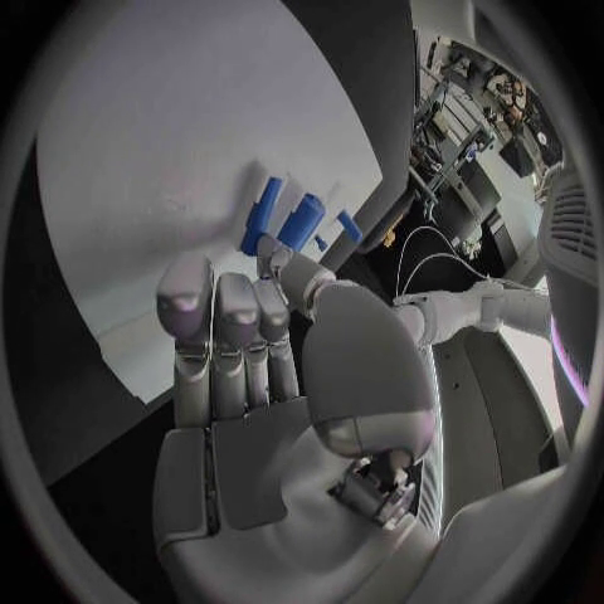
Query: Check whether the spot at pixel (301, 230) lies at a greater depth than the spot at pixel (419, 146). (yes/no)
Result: no
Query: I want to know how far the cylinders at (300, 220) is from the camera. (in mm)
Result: 131
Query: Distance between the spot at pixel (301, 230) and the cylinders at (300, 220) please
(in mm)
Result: 7
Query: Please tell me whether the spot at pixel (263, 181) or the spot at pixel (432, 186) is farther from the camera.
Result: spot at pixel (432, 186)
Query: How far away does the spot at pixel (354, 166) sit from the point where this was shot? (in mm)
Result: 169
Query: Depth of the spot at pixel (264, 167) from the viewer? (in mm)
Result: 98
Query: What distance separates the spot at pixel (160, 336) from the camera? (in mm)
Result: 135
